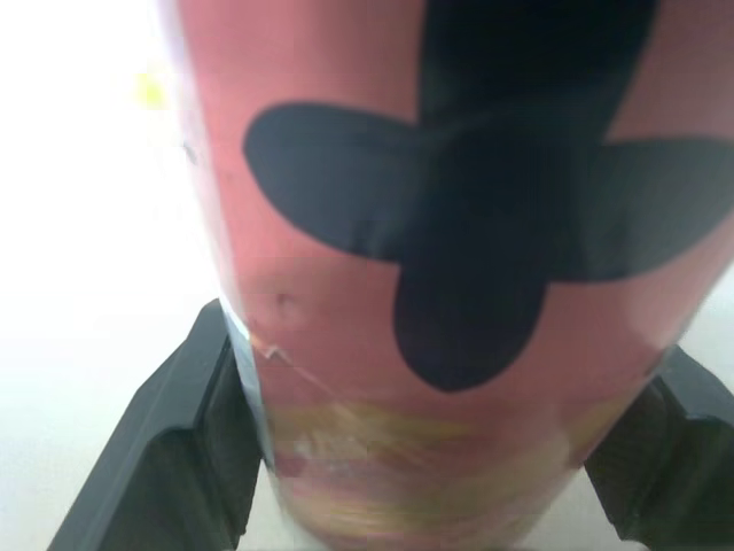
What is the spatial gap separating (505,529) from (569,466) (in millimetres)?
14

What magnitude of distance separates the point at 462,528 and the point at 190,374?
0.144 ft

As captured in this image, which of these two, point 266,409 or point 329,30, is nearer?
point 329,30

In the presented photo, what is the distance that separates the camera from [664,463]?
61 mm

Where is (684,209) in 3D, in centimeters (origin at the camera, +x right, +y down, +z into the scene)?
(3.5, -0.7, 5.1)

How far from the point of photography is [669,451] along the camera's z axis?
2.39 inches

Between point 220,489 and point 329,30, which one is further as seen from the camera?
point 220,489

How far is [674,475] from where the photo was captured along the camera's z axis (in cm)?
6.1

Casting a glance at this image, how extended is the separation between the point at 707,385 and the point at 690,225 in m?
0.024

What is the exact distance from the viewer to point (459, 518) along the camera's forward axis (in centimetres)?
6.2

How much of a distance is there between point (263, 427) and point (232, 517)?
14 mm

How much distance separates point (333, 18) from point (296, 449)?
0.051 metres

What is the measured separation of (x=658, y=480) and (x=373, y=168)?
0.059m

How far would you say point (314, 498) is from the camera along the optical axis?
65mm

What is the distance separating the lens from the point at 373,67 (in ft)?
0.135

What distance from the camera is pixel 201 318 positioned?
71mm

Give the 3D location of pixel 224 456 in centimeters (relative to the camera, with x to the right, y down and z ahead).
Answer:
(-2.0, 2.5, 6.1)

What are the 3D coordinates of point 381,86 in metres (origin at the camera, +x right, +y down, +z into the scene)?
(0.001, -0.017, 0.042)

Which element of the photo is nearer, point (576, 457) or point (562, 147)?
point (562, 147)

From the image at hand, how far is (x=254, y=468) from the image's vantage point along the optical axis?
69 millimetres

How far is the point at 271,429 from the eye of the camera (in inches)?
2.45
